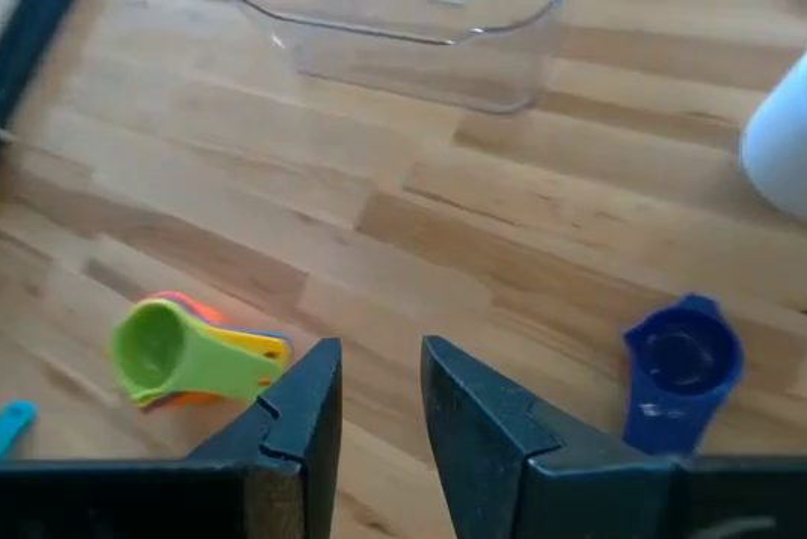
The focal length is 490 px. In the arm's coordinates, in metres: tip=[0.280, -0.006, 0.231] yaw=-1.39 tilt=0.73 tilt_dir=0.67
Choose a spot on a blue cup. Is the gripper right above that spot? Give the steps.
Blue cup: pixel (676, 363)
Spot straight below the gripper: (497, 391)
Offset right in the image ≈ 0.103 m
Offset up in the image ≈ 0.014 m
Image right, in the arm's axes = (cos(yaw), sin(yaw)) = (cos(-1.39), sin(-1.39)) = (0.180, -0.984)
Image up, in the arm's axes = (-sin(yaw), cos(yaw)) = (0.984, 0.180)
Move = offset right × image right + offset up × image up = 0.103 × (0.180, -0.984) + 0.014 × (0.984, 0.180) = (0.032, -0.099) m
Target = tip + move = (0.280, -0.006) + (0.032, -0.099) = (0.312, -0.105) m
Distance to move = √(0.032² + (-0.099)²) = 0.104 m
Lined up (within 0.02 m)? 0.104 ≥ 0.02, so no
